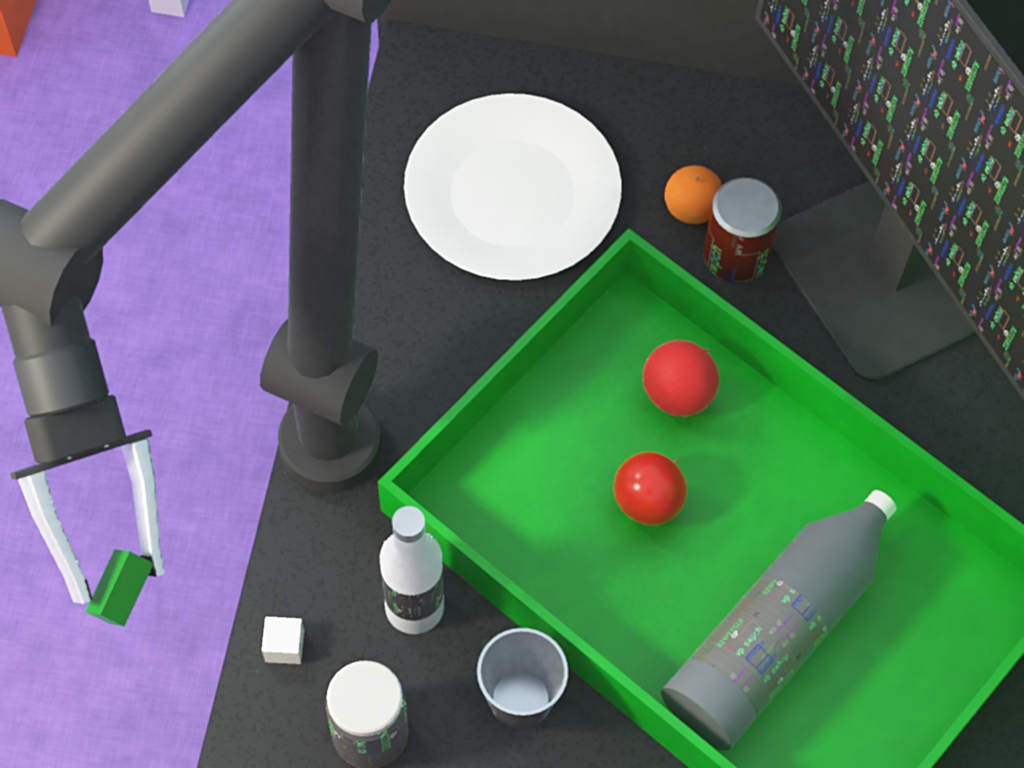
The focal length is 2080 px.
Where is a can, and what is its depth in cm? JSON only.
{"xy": [741, 230], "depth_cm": 221.6}
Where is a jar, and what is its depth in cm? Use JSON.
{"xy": [367, 715], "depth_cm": 196.2}
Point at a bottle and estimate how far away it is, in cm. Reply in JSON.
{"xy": [778, 624], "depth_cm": 204.3}
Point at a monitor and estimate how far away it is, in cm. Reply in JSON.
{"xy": [930, 174], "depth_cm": 207.5}
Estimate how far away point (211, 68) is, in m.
1.612
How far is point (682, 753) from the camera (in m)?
2.052
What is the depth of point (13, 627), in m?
2.838
